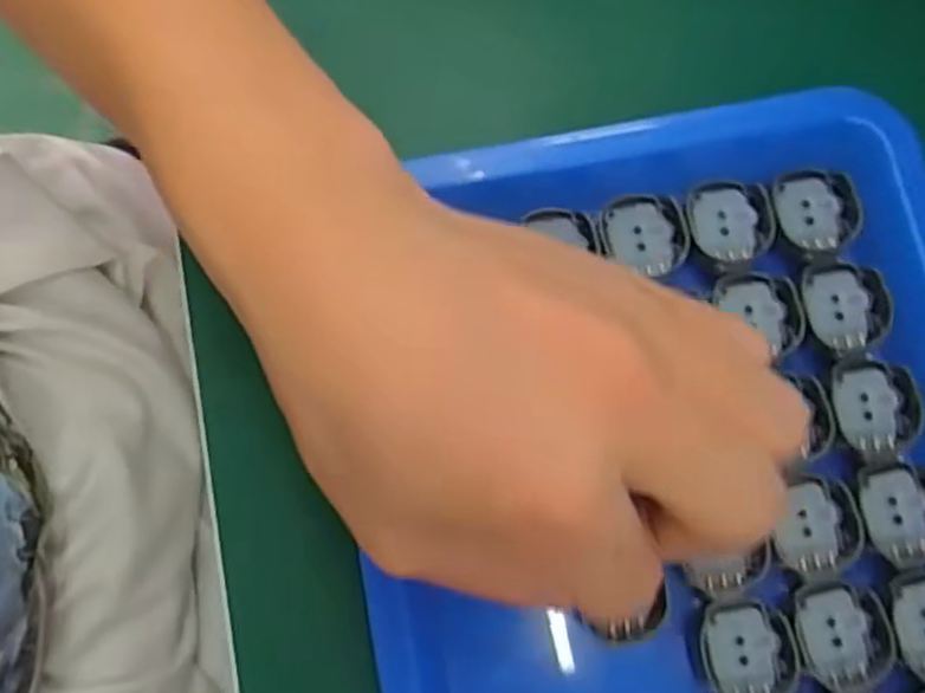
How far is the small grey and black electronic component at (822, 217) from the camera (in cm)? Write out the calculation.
Endpoints: (775, 211), (861, 211)
Actual size ≈ 2.6 cm
Size in pixels = 861 − 775 = 86 px
Focal length ≈ 850 px
Distance = focal length × actual size / size in pixels = 850 × 2.6 / 86 = 25.7 cm
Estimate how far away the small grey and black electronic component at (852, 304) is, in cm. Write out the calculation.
Endpoints: (842, 263), (842, 355)
Actual size ≈ 2.7 cm
Size in pixels = 355 − 263 = 92 px
Distance = focal length × actual size / size in pixels = 850 × 2.7 / 92 = 24.9 cm
